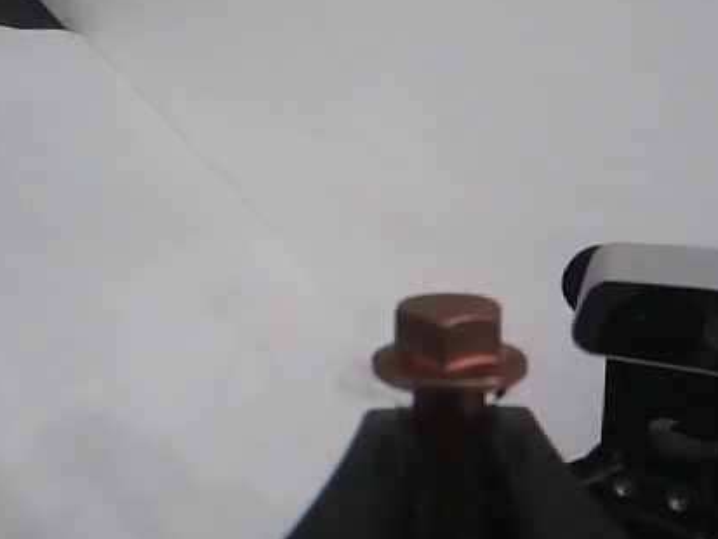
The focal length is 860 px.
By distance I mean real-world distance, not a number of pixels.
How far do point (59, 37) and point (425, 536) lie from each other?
68.1cm

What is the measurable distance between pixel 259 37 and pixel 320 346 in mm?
242

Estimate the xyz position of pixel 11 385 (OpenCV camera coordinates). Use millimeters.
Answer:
(-181, 60, 477)

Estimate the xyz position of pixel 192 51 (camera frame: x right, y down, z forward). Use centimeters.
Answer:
(-12.9, -17.1, 68.0)

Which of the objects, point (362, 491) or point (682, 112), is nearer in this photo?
point (362, 491)

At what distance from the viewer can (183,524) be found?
49.0cm

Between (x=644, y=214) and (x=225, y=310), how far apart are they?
0.312 meters

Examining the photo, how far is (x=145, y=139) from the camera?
689 mm

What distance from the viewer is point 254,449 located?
561 mm

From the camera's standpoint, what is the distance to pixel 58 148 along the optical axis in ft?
2.008

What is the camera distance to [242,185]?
2.287 feet

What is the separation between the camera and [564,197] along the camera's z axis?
24.78 inches

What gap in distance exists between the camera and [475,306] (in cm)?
10.7

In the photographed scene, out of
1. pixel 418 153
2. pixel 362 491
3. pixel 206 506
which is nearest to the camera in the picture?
pixel 362 491

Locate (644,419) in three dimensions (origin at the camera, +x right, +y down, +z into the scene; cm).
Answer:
(7.3, 3.9, 21.7)

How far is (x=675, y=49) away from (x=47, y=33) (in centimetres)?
47.9

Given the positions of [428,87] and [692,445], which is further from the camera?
[428,87]

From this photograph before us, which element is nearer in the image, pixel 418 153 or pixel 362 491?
pixel 362 491

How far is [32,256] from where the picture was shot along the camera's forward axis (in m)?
0.541

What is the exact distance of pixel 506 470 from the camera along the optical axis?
9.6 cm

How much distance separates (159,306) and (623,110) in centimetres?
34.8

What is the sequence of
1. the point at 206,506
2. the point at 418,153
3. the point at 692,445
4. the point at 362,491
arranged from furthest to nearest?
the point at 418,153 > the point at 206,506 > the point at 692,445 > the point at 362,491

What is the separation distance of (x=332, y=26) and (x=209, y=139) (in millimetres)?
138
